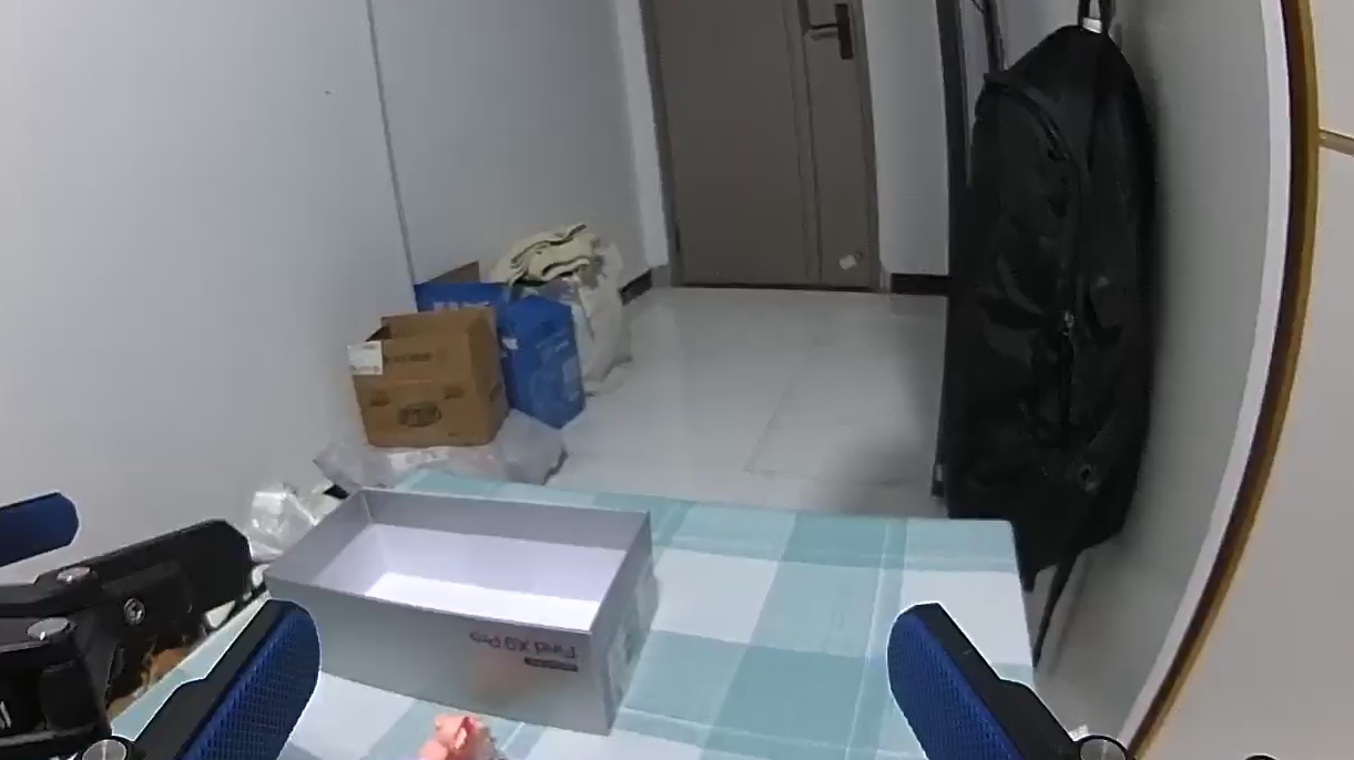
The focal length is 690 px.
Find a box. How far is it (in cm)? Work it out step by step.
Location: (425, 371)
Endpoints: (355, 387), (500, 374)
Apparent size = sqrt((500 - 355)^2 + (387 - 374)^2) = 146 px
Real size: about 28.6 cm
Distance = focal length * real size / apparent size = 690 * 28.6 / 146 = 135.2 cm
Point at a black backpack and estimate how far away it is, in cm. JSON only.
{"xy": [1054, 266], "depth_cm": 39.3}
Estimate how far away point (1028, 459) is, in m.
0.46
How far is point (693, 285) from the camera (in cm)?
273.7
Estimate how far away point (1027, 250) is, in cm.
40.6
